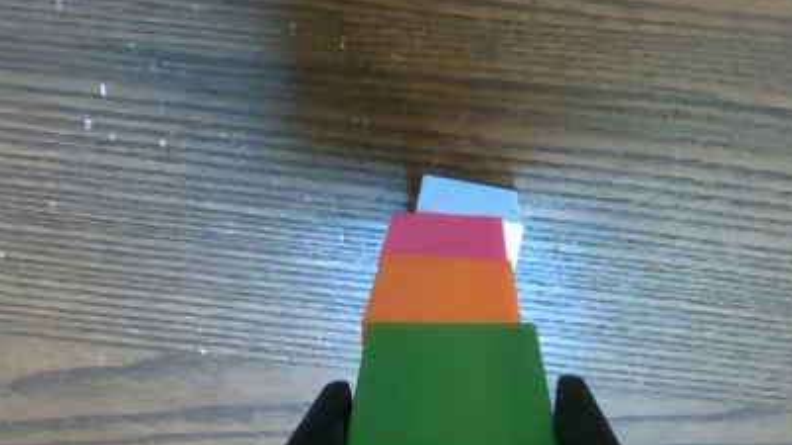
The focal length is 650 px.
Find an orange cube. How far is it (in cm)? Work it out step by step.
Position in the image: (431, 289)
Opposite edges: (371, 294), (513, 285)
Apparent size = √((513 − 371)² + (294 − 285)²) = 142 px
True size ≈ 2.5 cm
Depth = focal length × true size ÷ apparent size = 650 × 2.5 ÷ 142 = 11.4 cm
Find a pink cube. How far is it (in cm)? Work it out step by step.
Position in the image: (427, 234)
Opposite edges: (388, 234), (505, 238)
Apparent size = √((505 − 388)² + (238 − 234)²) = 117 px
True size ≈ 2.4 cm
Depth = focal length × true size ÷ apparent size = 650 × 2.4 ÷ 117 = 13.3 cm
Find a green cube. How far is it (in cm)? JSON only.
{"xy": [449, 442], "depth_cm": 8.1}
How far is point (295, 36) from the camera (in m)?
0.165
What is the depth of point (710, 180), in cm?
17.4
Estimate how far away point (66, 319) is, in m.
0.195
